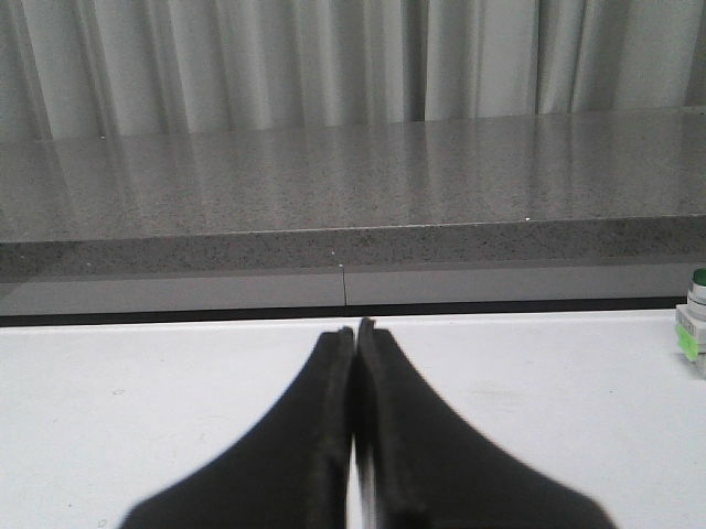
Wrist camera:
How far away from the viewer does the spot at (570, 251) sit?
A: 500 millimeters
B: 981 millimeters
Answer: A
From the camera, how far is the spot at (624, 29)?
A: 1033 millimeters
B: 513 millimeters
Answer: A
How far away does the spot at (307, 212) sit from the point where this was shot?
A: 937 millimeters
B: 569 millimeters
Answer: B
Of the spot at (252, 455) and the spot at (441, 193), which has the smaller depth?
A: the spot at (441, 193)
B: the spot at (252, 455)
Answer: B
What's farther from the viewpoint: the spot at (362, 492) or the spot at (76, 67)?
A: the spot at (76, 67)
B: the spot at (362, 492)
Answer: A
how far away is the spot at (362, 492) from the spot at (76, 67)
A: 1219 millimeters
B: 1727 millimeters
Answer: A
